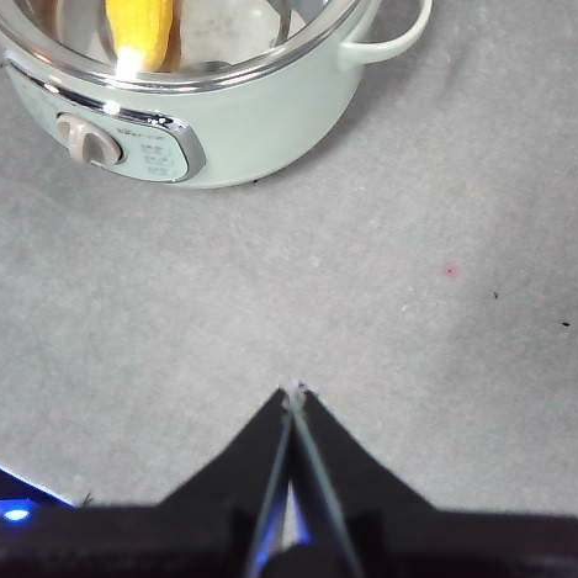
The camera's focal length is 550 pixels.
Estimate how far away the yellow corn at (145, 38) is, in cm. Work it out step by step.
Physical size: about 3.6 cm
Edges: (111, 38), (170, 38)
Apparent size = 170 - 111 = 59 px
Depth = focal length * physical size / apparent size = 550 * 3.6 / 59 = 33.6 cm
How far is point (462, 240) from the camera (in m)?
0.414
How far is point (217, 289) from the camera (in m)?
0.399
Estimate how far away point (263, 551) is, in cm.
8.3
